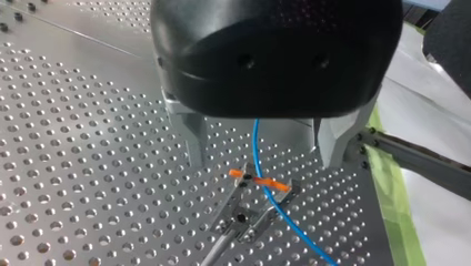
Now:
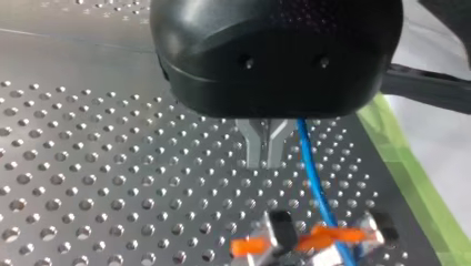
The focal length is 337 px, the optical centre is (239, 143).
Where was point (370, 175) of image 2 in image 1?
[366, 224]
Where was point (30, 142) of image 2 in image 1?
[133, 129]
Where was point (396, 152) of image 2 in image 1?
[396, 214]
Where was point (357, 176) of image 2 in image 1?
[354, 221]
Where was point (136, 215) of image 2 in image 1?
[184, 192]
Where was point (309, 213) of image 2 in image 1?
[305, 233]
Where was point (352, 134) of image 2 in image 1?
[362, 190]
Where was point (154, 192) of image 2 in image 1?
[200, 182]
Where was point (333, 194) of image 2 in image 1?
[329, 227]
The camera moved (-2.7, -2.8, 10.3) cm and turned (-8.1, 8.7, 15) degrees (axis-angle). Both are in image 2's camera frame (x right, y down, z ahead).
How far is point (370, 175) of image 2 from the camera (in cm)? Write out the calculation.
Match in image 1: (366, 224)
Lens distortion: small
Corrected for the turn = (366, 224) rotated by (8.1, -8.7, -15) degrees = (319, 146)
Parallax in x = 319 - 370 = -51 px
Pixels from centre = 319 - 239 = 80 px
Depth = (focal length * move right - pixels from centre * move ahead) / parallax = (337 * (-2.7) - 80 * 10.3) / (-51) = (-909.9 - 824) / (-51) = -1733.9 / (-51) = 34.0 cm
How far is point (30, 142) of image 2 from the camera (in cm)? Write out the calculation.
Match in image 1: (133, 129)
Lens distortion: small
Corrected for the turn = (133, 129) rotated by (8.1, -8.7, -15) degrees = (66, 116)
Parallax in x = 66 - 30 = 36 px
Pixels from centre = 66 - 239 = -173 px
Depth = (focal length * move right - pixels from centre * move ahead) / parallax = (337 * (-2.7) - (-173) * 10.3) / 36 = (-909.9 - (-1781.9)) / 36 = 872 / 36 = 24.2 cm
